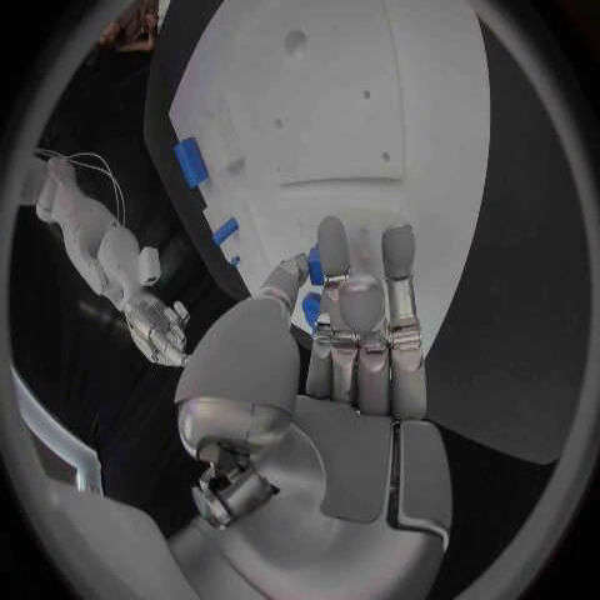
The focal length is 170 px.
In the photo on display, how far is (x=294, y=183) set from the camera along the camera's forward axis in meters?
0.138

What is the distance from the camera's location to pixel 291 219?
16.7 cm

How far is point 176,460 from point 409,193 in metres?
1.002

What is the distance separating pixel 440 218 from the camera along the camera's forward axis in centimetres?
8.3

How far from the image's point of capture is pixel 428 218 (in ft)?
0.293

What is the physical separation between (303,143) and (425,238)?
0.343ft

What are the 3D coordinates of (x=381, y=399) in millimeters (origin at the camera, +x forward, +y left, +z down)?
(74, -40, 40)

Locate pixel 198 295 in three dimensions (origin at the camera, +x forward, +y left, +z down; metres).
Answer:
(1.209, 0.834, -0.035)

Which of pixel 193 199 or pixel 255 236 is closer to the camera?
pixel 255 236

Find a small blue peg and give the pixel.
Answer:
(314,265)

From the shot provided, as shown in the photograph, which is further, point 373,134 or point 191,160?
point 191,160

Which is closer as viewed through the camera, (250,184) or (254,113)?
(254,113)

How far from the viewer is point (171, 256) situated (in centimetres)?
93.3

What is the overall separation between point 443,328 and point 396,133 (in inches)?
5.62

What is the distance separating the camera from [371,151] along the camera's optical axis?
8.3 centimetres

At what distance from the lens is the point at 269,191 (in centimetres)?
16.3

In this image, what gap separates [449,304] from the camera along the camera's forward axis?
0.109 meters

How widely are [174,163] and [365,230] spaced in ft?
1.410
